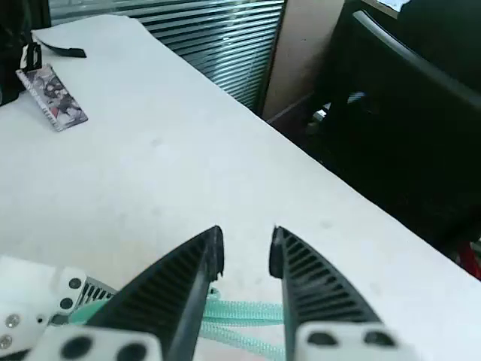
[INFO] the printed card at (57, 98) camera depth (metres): 0.500
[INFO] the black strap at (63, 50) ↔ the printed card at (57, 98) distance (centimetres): 16.0
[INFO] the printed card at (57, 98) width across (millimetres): 49
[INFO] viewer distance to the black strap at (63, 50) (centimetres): 60.5
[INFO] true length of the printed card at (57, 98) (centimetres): 9.6
